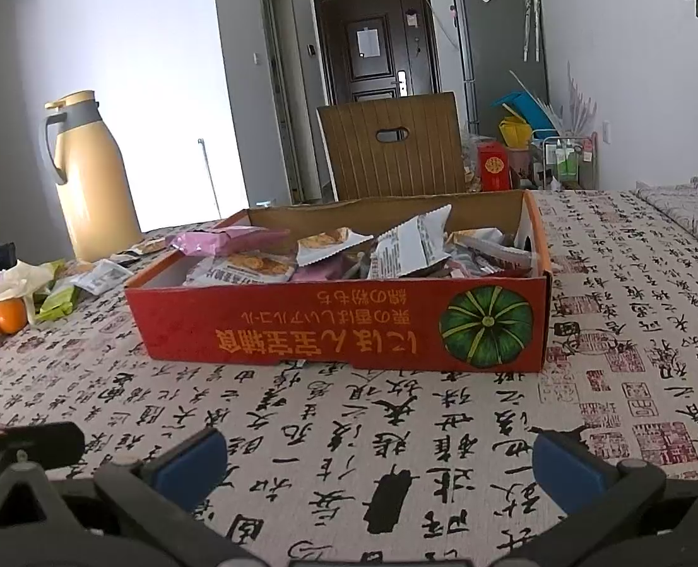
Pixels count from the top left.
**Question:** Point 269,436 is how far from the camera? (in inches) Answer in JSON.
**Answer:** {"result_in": 11}

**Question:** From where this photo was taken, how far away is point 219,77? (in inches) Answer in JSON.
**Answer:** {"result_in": 105}

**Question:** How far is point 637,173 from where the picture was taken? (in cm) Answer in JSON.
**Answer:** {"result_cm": 140}

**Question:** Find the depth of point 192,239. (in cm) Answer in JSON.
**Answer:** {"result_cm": 40}

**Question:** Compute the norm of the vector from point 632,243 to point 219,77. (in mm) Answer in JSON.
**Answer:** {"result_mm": 2785}

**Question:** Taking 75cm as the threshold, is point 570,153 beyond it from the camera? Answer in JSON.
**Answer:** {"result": true}

